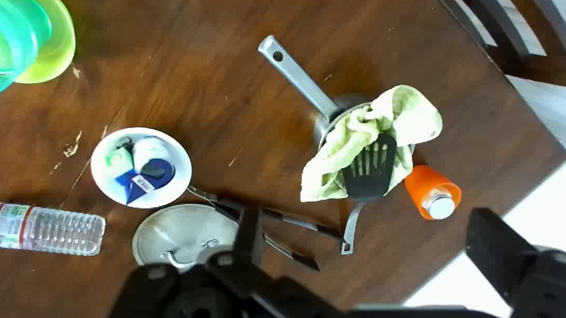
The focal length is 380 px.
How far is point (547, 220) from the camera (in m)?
0.837
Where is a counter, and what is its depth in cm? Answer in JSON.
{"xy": [238, 124], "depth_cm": 59.5}
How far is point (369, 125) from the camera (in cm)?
54.0
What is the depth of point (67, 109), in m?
0.528
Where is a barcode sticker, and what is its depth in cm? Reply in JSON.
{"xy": [143, 184], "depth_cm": 54.1}
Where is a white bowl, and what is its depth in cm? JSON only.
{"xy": [181, 163], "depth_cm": 57.8}
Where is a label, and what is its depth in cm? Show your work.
Pixel: (9, 226)
Edge pixels: (3, 247), (15, 204)
Span in pixels = √((15 - 3)² + (247 - 204)²) = 45 px
Physical span ≈ 6.1 cm
Distance = focal length · physical span / span in pixels = 380 · 6.1 / 45 = 51.5 cm
